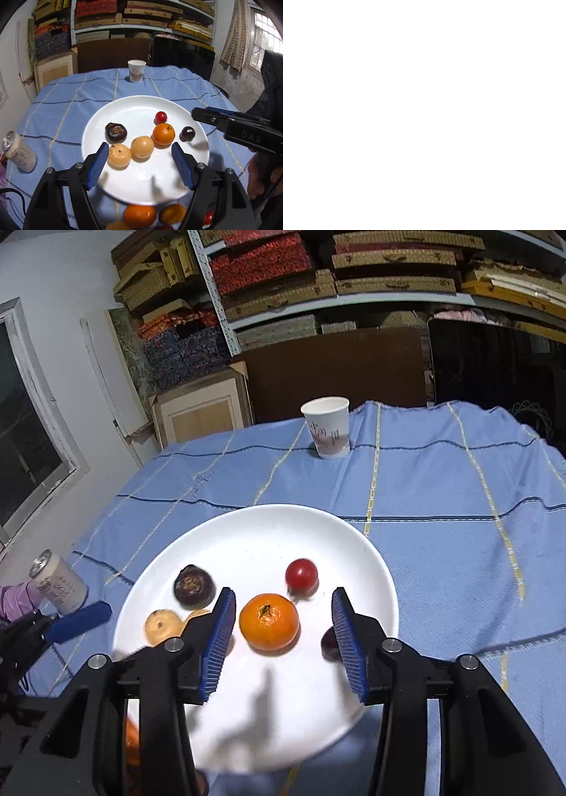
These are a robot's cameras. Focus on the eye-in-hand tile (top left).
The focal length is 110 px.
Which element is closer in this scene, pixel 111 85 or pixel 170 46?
pixel 111 85

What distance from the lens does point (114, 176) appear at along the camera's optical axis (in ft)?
0.53

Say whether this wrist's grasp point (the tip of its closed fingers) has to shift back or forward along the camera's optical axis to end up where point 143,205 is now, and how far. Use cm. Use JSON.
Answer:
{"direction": "back", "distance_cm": 2.0}

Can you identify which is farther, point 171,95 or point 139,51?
point 139,51

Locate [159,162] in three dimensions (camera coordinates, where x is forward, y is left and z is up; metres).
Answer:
(0.192, -0.037, -0.088)

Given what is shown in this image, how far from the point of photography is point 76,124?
0.25 metres

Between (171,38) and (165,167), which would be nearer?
(165,167)

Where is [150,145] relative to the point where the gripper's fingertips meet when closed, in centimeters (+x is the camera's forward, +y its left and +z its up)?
(4.9, -1.9, -1.4)

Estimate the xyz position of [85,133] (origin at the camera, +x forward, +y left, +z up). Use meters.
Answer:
(0.192, 0.105, -0.032)

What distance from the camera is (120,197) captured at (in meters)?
0.12

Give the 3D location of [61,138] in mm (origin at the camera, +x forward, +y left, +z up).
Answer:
(212, 192, -54)

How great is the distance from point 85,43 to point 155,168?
51.22 inches

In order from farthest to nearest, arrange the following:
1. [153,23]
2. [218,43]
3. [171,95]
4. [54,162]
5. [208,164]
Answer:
[218,43]
[153,23]
[171,95]
[208,164]
[54,162]

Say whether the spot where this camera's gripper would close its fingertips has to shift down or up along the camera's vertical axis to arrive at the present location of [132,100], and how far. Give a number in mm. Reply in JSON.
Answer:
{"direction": "up", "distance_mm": 77}

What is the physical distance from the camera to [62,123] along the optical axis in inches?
9.67

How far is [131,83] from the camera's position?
43.1cm

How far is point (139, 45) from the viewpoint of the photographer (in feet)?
3.43

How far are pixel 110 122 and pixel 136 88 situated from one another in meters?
0.22

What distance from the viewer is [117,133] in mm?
207

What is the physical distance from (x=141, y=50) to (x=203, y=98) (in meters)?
1.02

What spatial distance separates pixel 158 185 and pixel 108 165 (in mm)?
96

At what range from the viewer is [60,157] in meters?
0.17

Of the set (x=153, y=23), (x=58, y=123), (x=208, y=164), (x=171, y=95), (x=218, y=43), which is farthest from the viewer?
(x=218, y=43)

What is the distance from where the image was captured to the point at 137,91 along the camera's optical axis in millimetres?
388

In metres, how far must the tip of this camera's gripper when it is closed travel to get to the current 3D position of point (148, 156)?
0.08

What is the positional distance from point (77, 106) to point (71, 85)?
17.5 cm

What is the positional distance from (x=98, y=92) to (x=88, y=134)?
0.21 meters
